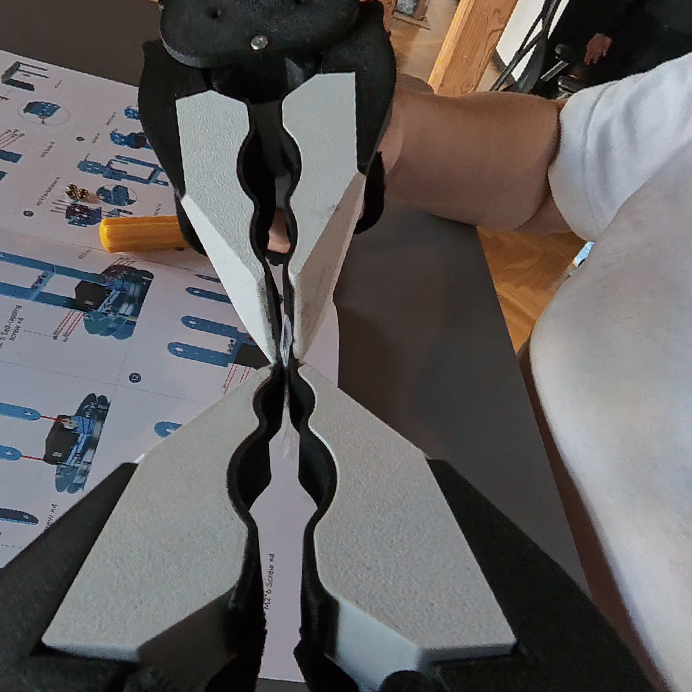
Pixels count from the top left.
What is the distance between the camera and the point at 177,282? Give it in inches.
10.4
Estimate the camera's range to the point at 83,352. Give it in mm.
215
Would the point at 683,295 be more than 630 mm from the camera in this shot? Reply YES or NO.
NO
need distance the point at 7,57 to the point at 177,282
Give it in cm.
28.6
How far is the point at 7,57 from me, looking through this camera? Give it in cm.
39.2
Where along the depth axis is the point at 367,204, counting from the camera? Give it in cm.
21.1
